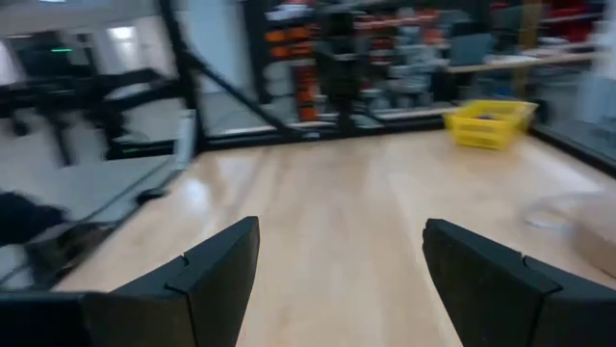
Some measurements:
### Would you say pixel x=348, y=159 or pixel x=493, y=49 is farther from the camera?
pixel x=493, y=49

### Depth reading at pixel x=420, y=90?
88.0 inches

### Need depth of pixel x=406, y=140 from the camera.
26.5 inches

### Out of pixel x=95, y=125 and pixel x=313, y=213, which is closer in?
pixel x=313, y=213

